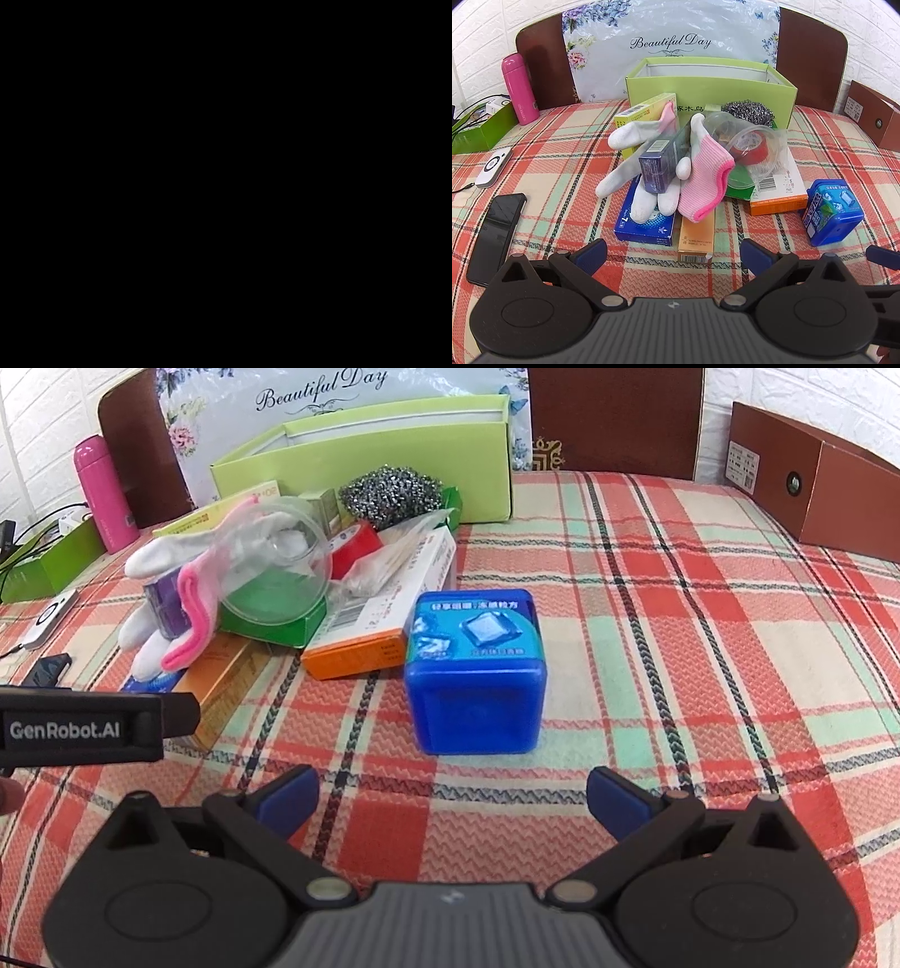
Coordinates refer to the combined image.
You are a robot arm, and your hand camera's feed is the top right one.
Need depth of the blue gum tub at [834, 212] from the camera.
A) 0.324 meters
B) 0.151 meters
B
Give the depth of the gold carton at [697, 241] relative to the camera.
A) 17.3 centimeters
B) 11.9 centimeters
A
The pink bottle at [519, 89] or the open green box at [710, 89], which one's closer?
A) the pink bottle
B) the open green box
B
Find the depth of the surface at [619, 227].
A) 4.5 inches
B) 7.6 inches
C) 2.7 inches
B
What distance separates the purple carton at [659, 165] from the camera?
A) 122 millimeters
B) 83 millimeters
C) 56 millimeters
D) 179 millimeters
D
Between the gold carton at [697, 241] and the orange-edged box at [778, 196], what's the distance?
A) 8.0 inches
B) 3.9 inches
B
